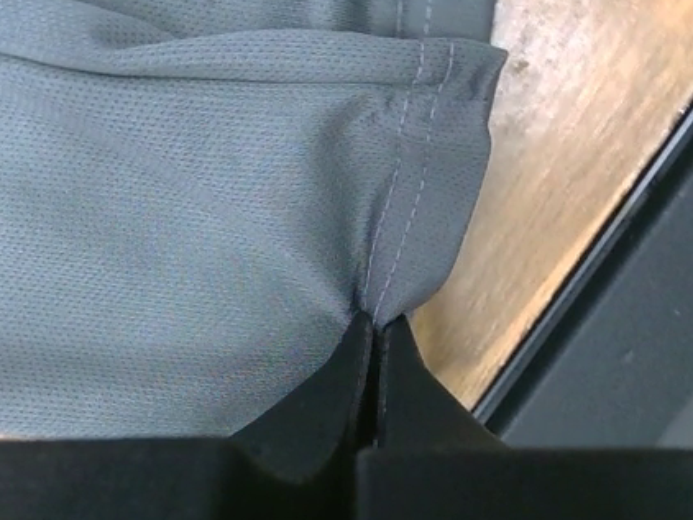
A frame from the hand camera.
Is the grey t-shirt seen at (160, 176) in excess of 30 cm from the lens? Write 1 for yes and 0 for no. 0
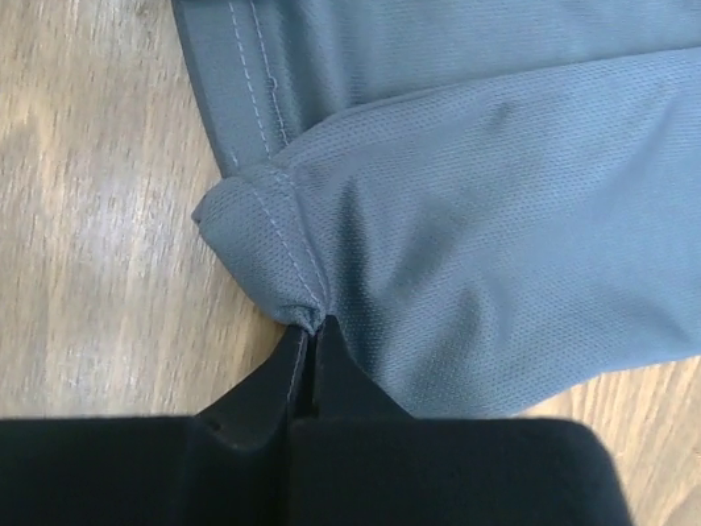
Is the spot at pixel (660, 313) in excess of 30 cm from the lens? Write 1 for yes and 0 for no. 0
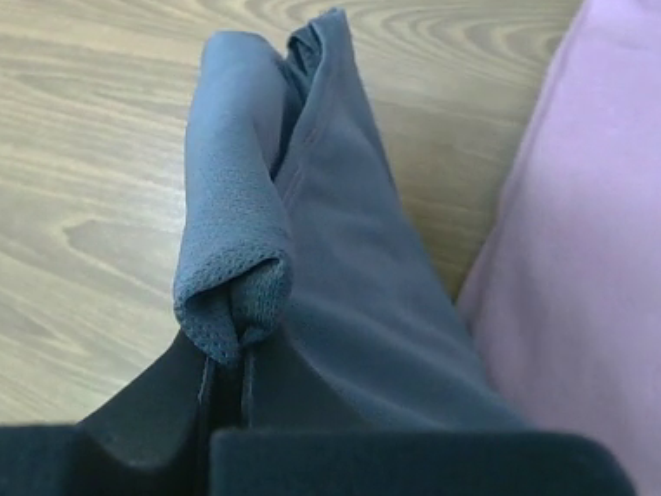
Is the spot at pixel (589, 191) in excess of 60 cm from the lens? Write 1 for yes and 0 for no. 0
